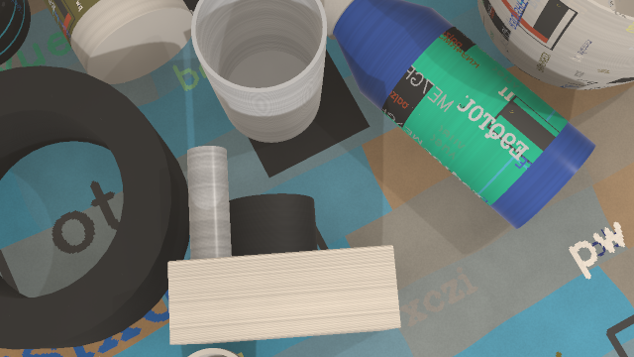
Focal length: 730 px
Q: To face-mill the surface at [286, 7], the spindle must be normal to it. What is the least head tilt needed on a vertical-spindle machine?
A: 89 deg
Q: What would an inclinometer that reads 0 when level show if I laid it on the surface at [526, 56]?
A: 79 deg
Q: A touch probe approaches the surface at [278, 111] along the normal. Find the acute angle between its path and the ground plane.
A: 1 deg
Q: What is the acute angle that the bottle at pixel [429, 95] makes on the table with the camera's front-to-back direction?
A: 47 deg
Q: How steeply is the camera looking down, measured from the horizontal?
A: 77 deg
